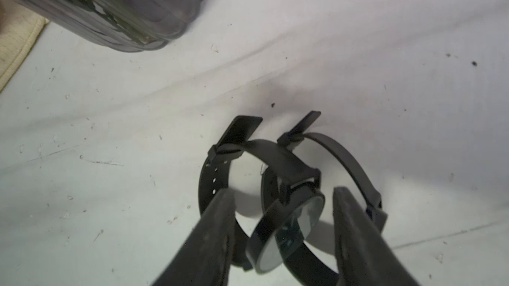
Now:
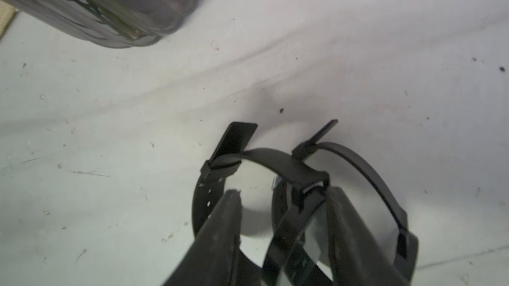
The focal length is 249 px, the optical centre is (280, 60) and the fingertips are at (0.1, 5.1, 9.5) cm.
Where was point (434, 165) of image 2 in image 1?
[410, 152]
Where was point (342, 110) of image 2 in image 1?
[327, 104]
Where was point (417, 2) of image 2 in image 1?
[395, 4]
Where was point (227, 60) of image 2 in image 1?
[225, 61]
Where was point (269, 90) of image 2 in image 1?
[262, 87]
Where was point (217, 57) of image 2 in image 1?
[216, 58]
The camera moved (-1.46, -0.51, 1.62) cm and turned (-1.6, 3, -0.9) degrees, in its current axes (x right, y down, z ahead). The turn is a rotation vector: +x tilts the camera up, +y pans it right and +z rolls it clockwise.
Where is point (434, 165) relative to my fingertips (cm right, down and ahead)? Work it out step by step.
In image 1: (410, 152)
Lens distortion: small
Corrected for the turn = (410, 152) rotated by (1.6, -3, 0.9) degrees = (391, 144)
Shift in x = 391 - 434 = -43 px
Pixels from centre = 391 - 280 = 111 px
Depth = (focal length × move right - pixels from centre × move ahead) / shift = (249 × (-1.46) - 111 × 1.62) / (-43) = (-363.54 - 179.82) / (-43) = -543.36 / (-43) = 12.6 cm
Right of the camera ≈ 7.8 cm
Down from the camera ≈ 5.0 cm
From the fingertips = (right, down, depth) - fingertips = (7.8, 5.0, 12.6) - (0.1, 5.1, 9.5) = (7.7, -0.1, 3.1) cm
Between the fingers? no
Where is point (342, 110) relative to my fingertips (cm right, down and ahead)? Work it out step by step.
In image 1: (327, 104)
Lens distortion: small
Corrected for the turn = (327, 104) rotated by (1.6, -3, 0.9) degrees = (313, 97)
Shift in x = 313 - 342 = -29 px
Pixels from centre = 313 - 280 = 33 px
Depth = (focal length × move right - pixels from centre × move ahead) / shift = (249 × (-1.46) - 33 × 1.62) / (-29) = (-363.54 - 53.46) / (-29) = -417 / (-29) = 14.4 cm
Right of the camera ≈ 3.6 cm
Down from the camera ≈ 2.7 cm
From the fingertips = (right, down, depth) - fingertips = (3.6, 2.7, 14.4) - (0.1, 5.1, 9.5) = (3.5, -2.4, 4.9) cm
Between the fingers? no
